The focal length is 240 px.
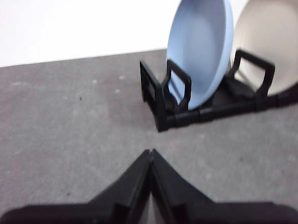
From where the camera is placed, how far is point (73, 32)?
693 mm

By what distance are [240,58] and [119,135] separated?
0.28 m

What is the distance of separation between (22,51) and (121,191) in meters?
0.73

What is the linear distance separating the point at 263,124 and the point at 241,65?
162 mm

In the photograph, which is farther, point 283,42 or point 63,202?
point 283,42

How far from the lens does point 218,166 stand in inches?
12.03

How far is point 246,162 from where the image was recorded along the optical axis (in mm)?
309

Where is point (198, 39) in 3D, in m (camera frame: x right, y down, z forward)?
(0.086, -0.125, 0.412)

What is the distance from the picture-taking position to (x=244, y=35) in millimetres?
482

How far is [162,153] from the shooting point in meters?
0.33

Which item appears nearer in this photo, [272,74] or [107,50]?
[272,74]

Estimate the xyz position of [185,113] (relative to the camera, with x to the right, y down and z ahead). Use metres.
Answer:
(0.058, 0.002, 0.383)

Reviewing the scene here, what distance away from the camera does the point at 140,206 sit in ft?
0.30

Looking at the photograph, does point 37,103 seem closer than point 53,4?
Yes

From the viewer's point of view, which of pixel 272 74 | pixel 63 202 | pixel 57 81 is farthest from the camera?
pixel 57 81

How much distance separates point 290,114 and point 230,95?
0.10 meters

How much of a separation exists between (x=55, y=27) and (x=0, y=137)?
40.3 cm

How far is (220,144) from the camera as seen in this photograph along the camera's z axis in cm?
34.4

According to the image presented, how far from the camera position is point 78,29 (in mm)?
692

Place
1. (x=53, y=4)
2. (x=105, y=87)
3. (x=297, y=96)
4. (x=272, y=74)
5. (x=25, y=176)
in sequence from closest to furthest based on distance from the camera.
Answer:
1. (x=25, y=176)
2. (x=272, y=74)
3. (x=297, y=96)
4. (x=105, y=87)
5. (x=53, y=4)

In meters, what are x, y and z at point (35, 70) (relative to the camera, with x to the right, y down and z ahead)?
(-0.309, -0.114, 0.656)

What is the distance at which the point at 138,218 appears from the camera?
88 mm

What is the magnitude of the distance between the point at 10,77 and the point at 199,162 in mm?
544
